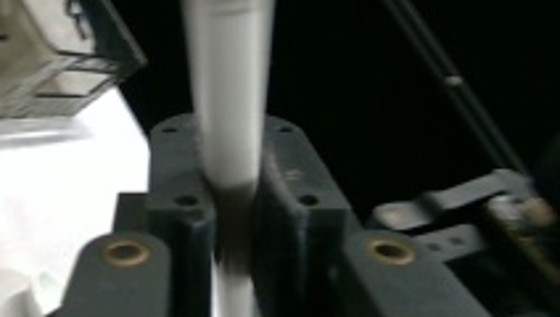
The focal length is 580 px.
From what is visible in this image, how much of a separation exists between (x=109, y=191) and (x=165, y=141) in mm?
363

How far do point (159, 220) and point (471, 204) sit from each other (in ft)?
0.441

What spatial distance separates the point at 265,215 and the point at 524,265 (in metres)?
0.120

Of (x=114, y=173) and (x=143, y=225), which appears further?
(x=114, y=173)

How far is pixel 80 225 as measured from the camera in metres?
0.377

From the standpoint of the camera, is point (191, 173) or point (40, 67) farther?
point (40, 67)

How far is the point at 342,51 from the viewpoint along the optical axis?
1.176 m

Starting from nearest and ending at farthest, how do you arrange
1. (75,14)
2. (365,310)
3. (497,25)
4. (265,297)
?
(365,310)
(265,297)
(75,14)
(497,25)

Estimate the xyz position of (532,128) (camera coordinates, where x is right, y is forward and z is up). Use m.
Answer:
(0.451, 1.144, 0.058)

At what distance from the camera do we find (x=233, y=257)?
9.4 centimetres

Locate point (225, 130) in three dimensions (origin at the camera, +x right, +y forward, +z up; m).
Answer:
(-0.008, 0.080, 0.004)

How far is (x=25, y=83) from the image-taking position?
0.316 m

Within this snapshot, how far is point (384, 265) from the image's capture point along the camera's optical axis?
7.1 centimetres

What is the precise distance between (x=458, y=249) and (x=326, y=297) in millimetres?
107

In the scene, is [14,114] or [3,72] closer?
[3,72]

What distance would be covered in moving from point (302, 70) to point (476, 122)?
0.339 m

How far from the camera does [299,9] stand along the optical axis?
1.174 meters

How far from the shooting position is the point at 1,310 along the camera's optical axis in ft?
0.879

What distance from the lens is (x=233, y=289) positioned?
0.098 metres

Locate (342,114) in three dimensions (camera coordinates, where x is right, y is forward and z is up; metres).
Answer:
(0.119, 1.192, 0.089)

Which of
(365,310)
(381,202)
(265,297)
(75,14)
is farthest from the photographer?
(381,202)

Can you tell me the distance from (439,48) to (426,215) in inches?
40.16

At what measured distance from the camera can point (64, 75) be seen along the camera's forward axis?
34.8 cm
